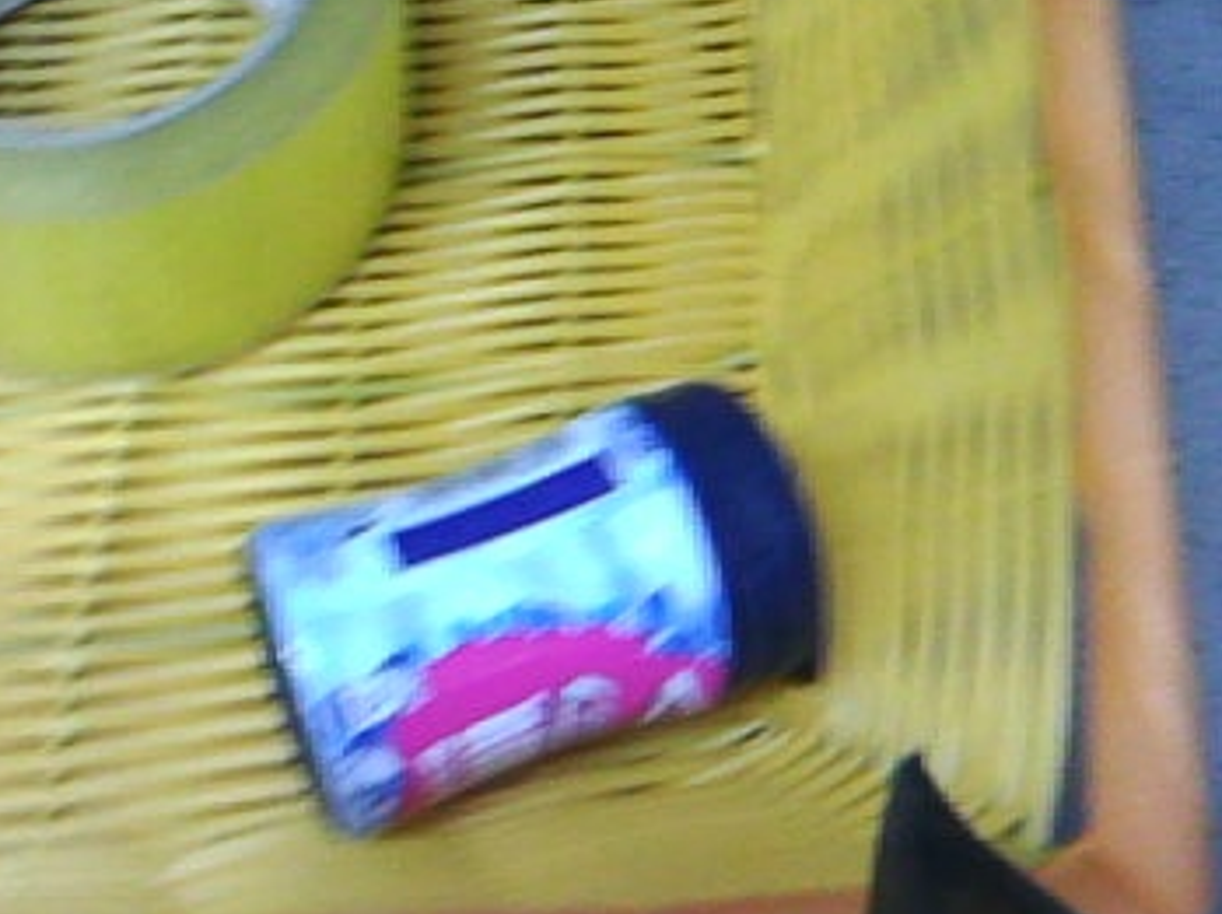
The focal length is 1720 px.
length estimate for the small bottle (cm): 7.8
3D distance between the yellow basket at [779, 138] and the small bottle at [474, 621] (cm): 13.5
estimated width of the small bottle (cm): 4.2
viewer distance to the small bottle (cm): 23.7
